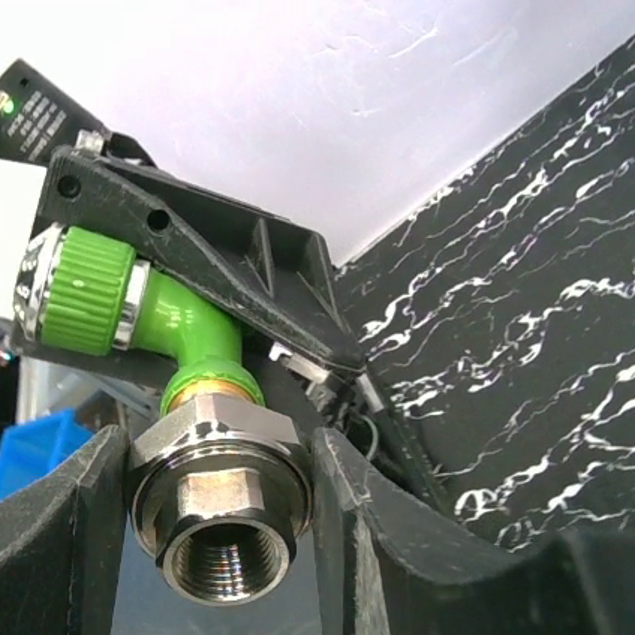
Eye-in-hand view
[request] Could you estimate how far the fitting near 216,490 is from the fingertips of the gripper?
A: 11 cm
B: 1 cm
C: 2 cm
D: 5 cm
[reply] C
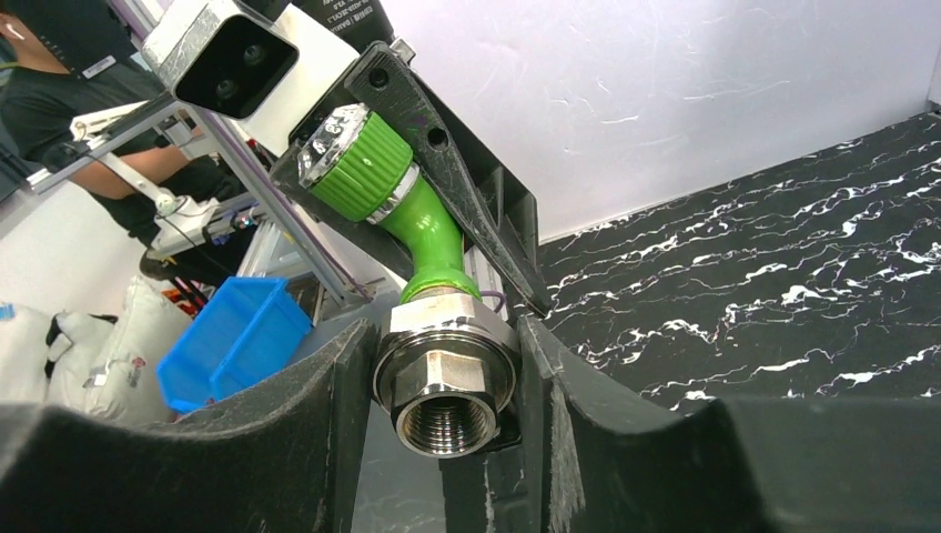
[request] Could you estimate how far the metal fitting near 448,350 is from the fingertips of the gripper?
A: 5 cm
B: 10 cm
C: 3 cm
[reply] C
